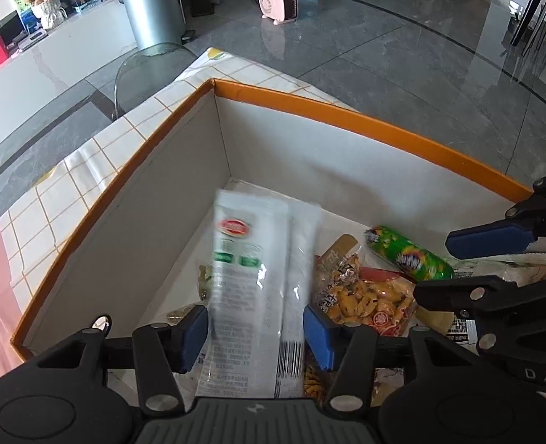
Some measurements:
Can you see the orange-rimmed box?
Yes.
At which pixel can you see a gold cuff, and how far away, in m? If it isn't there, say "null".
null
